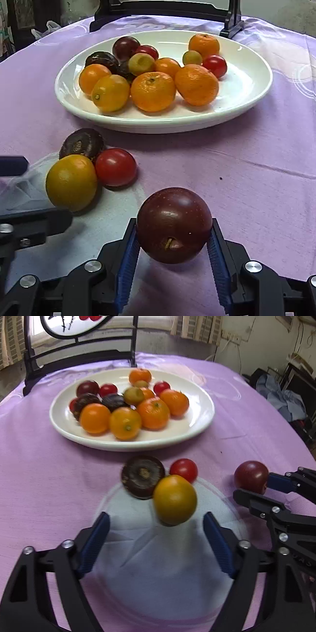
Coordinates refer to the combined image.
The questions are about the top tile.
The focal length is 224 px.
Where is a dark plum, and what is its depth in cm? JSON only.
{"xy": [174, 225], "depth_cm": 9.6}
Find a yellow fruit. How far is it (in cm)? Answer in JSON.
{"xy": [71, 182], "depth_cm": 13.4}
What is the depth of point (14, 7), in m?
1.05
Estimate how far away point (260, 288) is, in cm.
6.2
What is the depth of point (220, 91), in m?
0.24
